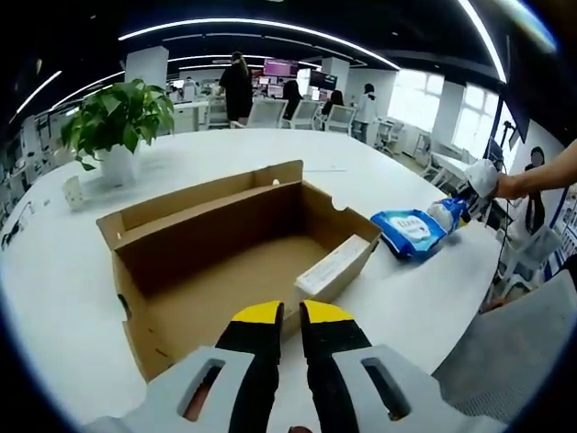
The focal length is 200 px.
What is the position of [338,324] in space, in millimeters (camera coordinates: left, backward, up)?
(-24, -81, -52)

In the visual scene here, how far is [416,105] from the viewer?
3.63 m

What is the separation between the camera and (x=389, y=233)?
0.32 metres

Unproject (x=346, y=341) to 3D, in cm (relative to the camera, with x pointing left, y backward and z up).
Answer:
(-2.5, -6.8, -5.3)

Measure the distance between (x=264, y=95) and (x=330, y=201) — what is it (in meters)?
3.44

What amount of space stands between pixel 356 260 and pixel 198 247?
200mm

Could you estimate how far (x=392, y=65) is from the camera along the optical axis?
3.69m

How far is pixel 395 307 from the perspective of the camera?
0.748 ft

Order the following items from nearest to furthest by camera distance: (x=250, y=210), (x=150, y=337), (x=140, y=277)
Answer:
(x=150, y=337) < (x=140, y=277) < (x=250, y=210)

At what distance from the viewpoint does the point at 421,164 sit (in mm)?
3735

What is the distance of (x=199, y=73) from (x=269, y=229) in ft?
23.14

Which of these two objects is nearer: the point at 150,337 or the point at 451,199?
the point at 150,337

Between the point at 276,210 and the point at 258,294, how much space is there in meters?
0.13

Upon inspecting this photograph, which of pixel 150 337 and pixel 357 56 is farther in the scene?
pixel 357 56

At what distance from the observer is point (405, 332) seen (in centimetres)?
19.4

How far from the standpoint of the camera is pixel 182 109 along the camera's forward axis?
7.562ft

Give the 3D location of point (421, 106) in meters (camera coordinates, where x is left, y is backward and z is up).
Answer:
(-3.407, -3.535, 2.860)

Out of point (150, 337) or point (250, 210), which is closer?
point (150, 337)

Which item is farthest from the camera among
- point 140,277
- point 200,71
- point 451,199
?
point 200,71

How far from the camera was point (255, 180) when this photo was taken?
42.1 cm

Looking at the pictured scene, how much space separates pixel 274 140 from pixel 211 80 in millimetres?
6256

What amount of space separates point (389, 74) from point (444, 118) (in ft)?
7.32

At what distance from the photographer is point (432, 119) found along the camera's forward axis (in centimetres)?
336.3
